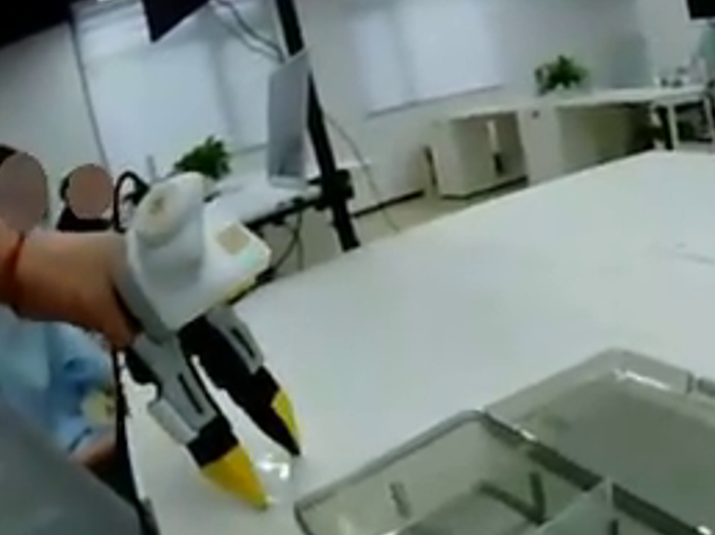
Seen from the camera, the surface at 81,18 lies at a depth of 4.65 m.
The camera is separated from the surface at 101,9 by 4.69 m.
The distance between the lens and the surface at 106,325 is 0.32 m.
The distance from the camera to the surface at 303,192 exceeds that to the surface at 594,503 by 0.77 m.
